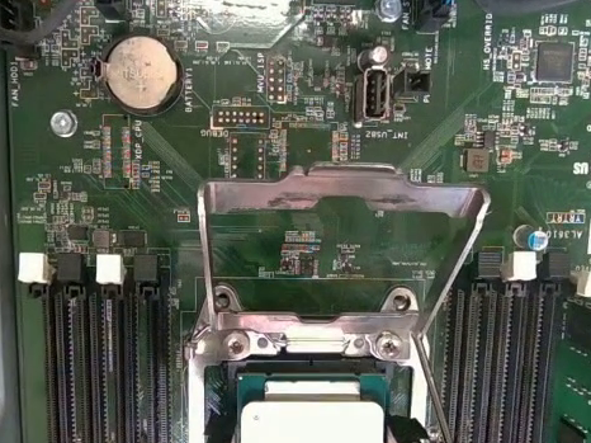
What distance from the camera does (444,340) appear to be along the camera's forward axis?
0.159 m

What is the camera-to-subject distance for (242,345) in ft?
0.494

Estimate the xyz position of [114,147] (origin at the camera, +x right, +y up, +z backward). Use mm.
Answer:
(-54, 22, -148)

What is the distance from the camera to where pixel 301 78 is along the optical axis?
15.1cm

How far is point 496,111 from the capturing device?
157 millimetres

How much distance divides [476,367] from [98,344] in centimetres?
11.9

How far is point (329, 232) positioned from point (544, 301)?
2.79 inches

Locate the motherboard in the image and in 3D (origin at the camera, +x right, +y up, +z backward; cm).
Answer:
[254, 67], at (-1.2, 4.5, -15.0)

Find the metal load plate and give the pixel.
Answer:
(343, 203)

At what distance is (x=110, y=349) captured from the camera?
0.494 ft

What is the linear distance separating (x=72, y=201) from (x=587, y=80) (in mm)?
161

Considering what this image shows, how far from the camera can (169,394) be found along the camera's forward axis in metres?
0.154

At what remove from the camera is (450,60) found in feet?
0.507

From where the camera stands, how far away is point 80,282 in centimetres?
13.6

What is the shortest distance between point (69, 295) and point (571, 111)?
0.160m

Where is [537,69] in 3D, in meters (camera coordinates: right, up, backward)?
(0.074, 0.046, -0.157)
